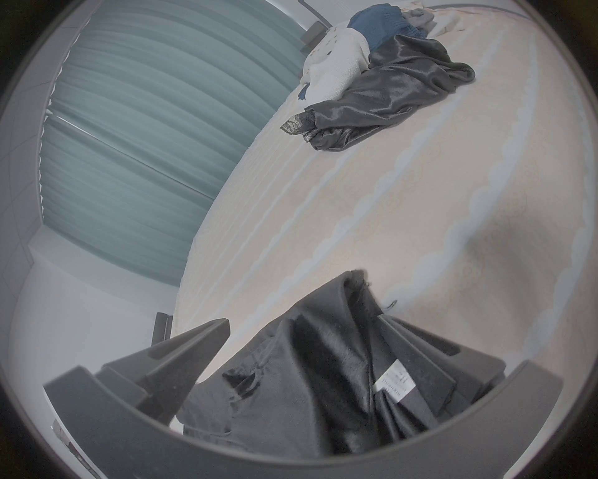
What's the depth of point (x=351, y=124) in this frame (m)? Around 0.167 meters.
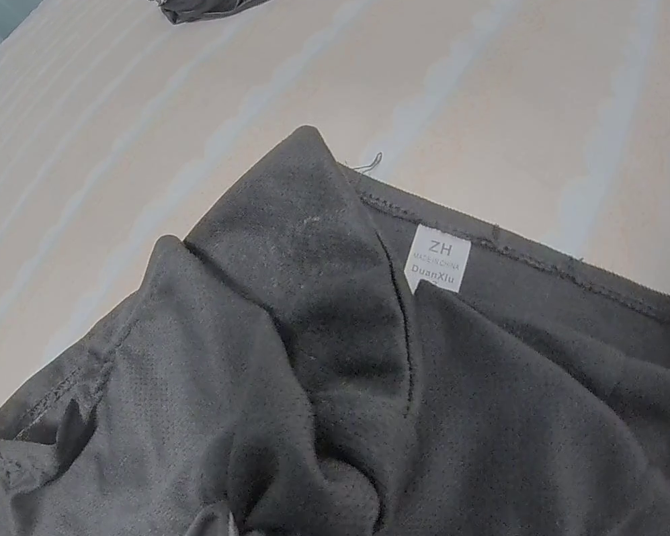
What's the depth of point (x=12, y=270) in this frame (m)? Around 0.179 meters.
